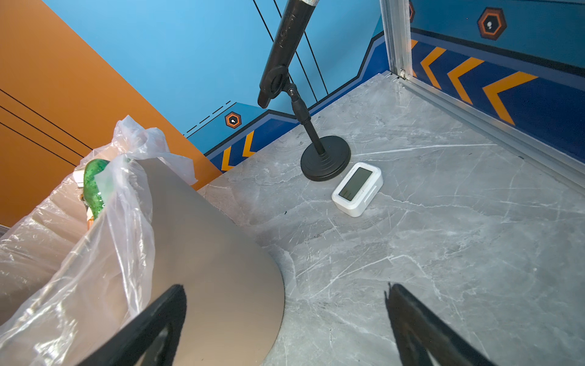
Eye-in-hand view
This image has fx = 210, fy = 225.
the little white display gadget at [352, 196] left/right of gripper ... Right
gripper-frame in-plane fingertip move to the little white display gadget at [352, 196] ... Right by 4.6in / down by 3.8in
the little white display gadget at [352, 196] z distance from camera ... 13.7in
